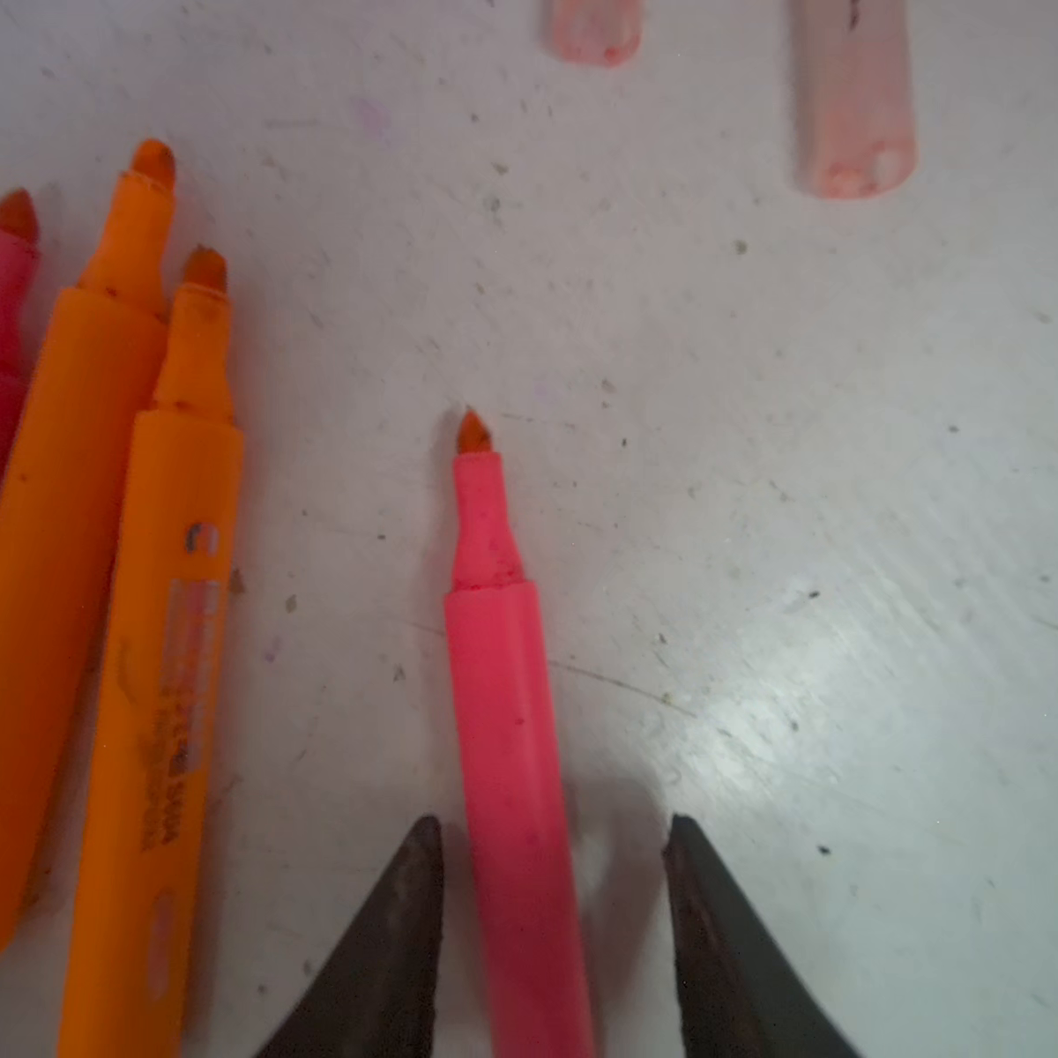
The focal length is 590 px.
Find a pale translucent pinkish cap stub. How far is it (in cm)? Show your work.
Location: (853, 100)
Endpoints: (793, 101), (912, 96)
Apparent size = sqrt((912 - 793)**2 + (101 - 96)**2) = 119 px
Actual size ~ 2.2 cm
Depth = focal length * actual size / apparent size = 590 * 2.2 / 119 = 10.9 cm
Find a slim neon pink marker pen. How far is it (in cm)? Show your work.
Location: (496, 659)
Endpoints: (458, 742), (555, 731)
Apparent size = sqrt((555 - 458)**2 + (742 - 731)**2) = 98 px
Actual size ~ 1.5 cm
Depth = focal length * actual size / apparent size = 590 * 1.5 / 98 = 9.0 cm
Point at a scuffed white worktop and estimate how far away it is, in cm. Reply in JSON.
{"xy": [984, 549], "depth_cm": 10.6}
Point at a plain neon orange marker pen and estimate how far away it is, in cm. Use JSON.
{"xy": [20, 596], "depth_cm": 8.6}
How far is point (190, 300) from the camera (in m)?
0.090
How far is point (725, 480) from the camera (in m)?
0.104
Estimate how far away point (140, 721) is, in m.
0.084
